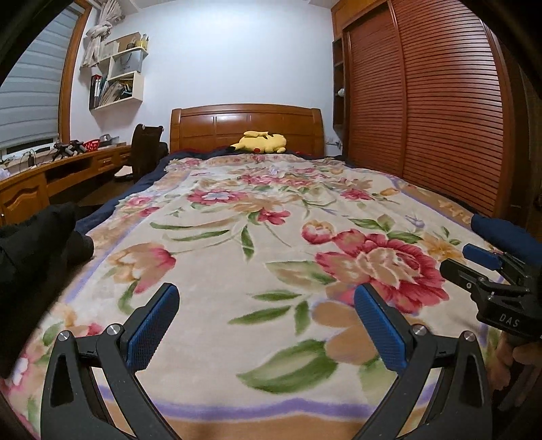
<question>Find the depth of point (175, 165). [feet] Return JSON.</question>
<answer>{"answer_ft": 4.1}</answer>
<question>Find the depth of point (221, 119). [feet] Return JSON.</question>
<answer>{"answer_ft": 5.3}</answer>
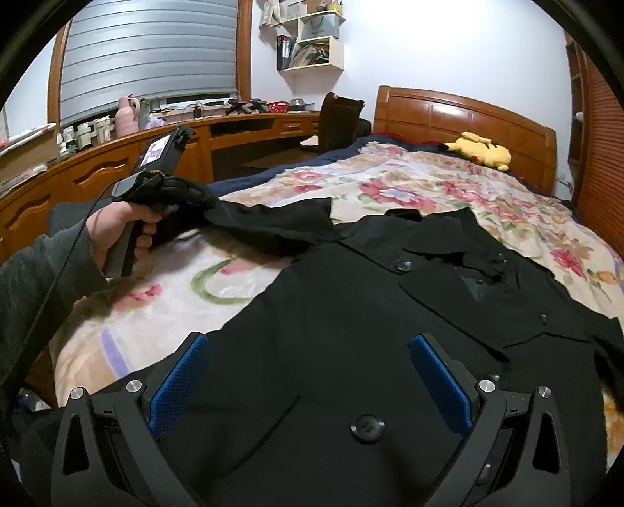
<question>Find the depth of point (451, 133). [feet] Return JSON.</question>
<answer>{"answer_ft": 4.3}</answer>
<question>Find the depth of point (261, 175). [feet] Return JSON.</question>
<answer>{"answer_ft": 2.6}</answer>
